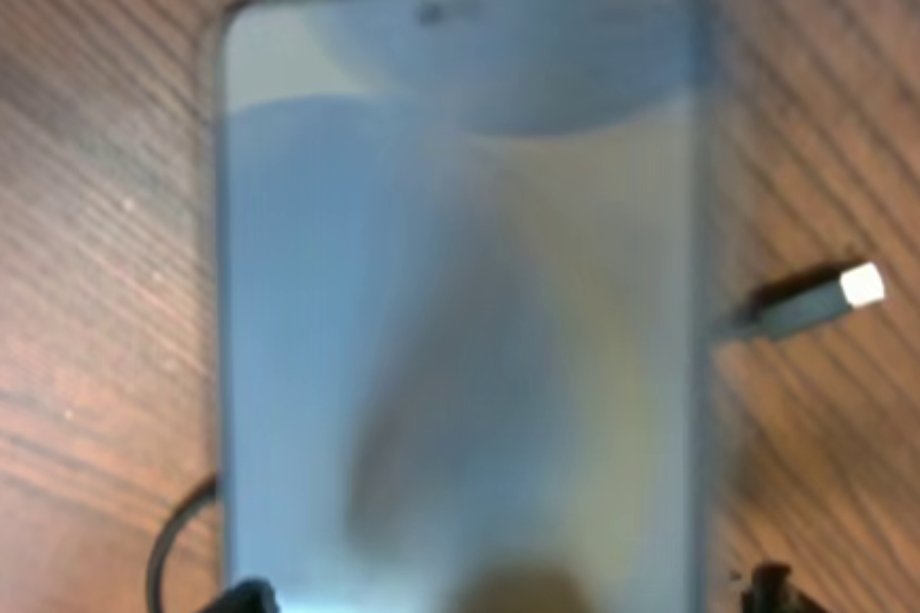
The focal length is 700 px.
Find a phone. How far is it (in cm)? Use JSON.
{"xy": [468, 295], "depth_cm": 16.9}
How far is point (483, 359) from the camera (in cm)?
18.4
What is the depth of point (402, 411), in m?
0.198
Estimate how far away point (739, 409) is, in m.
0.193
